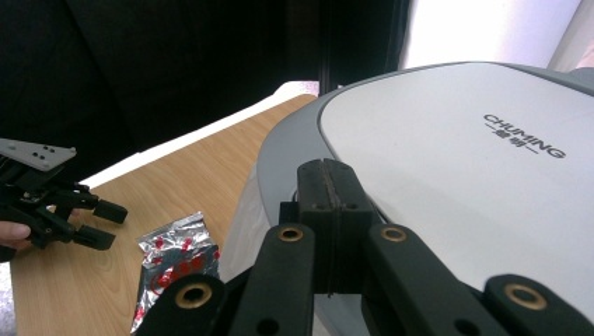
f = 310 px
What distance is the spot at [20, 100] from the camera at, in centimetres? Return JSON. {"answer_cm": 96.1}
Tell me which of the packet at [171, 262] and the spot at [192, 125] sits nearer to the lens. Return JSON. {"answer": "packet at [171, 262]"}
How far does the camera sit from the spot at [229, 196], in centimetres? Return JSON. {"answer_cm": 47.0}
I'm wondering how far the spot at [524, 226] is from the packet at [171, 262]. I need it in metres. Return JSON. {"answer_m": 0.372}
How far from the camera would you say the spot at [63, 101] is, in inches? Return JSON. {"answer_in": 41.0}
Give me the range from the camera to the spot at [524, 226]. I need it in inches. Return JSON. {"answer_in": 4.2}
